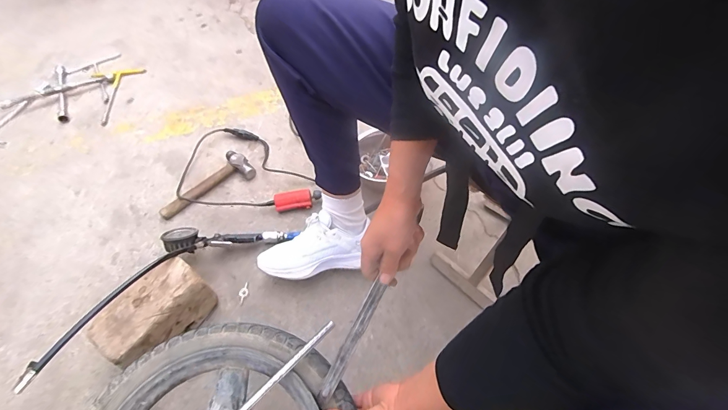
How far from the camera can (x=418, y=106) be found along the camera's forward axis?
41.5 centimetres

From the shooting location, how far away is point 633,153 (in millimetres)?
147

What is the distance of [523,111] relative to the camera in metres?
0.19

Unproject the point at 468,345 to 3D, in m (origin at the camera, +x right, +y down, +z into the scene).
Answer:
(0.107, 0.143, 0.358)

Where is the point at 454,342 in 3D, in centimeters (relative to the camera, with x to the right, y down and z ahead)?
(9.5, 14.5, 37.1)

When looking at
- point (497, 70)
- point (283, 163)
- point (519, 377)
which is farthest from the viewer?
point (283, 163)

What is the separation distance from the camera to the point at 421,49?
0.800 ft

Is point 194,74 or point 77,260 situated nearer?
point 77,260

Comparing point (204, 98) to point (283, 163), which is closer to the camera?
point (283, 163)

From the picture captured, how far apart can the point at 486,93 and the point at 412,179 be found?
20.7cm

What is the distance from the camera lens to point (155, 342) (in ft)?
2.00

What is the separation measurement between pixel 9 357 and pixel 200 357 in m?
0.52

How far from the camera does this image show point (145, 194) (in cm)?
90.9

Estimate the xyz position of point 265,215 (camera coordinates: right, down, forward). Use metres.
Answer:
(-0.246, 0.025, 0.872)

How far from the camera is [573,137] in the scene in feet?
0.54

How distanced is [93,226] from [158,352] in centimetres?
57.8

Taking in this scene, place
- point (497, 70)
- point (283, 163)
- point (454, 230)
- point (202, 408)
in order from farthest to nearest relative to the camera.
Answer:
point (283, 163) > point (202, 408) > point (454, 230) > point (497, 70)

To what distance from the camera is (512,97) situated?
0.19 m

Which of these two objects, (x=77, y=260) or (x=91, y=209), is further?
(x=91, y=209)

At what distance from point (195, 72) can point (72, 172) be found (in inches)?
20.63

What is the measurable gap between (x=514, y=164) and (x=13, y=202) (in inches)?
48.04

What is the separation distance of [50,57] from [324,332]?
1.61 m

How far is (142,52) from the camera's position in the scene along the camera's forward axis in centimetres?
135.4
